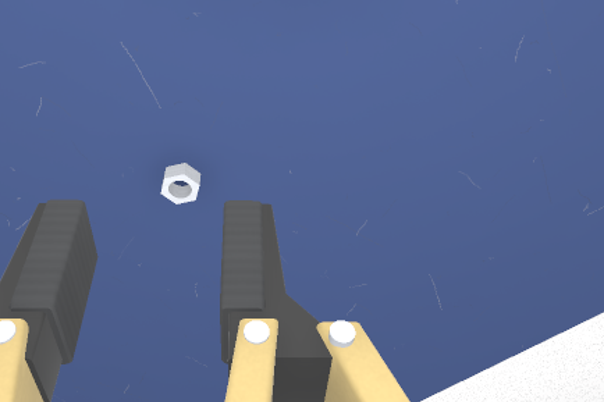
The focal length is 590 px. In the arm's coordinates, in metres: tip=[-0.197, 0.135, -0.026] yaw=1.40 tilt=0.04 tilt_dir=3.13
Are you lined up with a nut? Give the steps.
Nut: pixel (178, 191)
Going straight down, the gripper lands at: (185, 76)
Error right in the picture ~ -0.005 m
Error up in the picture ~ -0.048 m
Picture right, in the arm's axes = (cos(yaw), sin(yaw)) = (cos(1.40), sin(1.40)) = (0.170, 0.985)
Picture up, in the arm's axes = (-sin(yaw), cos(yaw)) = (-0.985, 0.170)
Move = error right * picture right + error up * picture up = -0.005 * (0.170, 0.985) + (-0.048) * (-0.985, 0.170) = (0.046, -0.013) m
New position = tip + move = (-0.197, 0.135) + (0.046, -0.013) = (-0.151, 0.122) m
Length of the move = sqrt(0.046**2 + (-0.013)**2) = 0.048 m
Lined up (within 0.02 m)? 0.048 >= 0.02, so no
